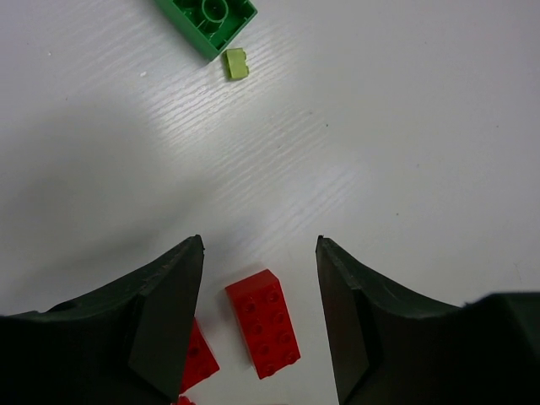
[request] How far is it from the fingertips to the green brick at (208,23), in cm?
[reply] I'd put it at 11cm.
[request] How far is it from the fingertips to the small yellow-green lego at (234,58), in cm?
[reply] I'd put it at 11cm.
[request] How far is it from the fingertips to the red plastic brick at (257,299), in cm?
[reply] I'd put it at 7cm.
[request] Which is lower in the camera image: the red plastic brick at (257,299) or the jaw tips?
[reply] In the camera image, the red plastic brick at (257,299) appears lower than the jaw tips.
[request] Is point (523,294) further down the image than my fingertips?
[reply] Yes.
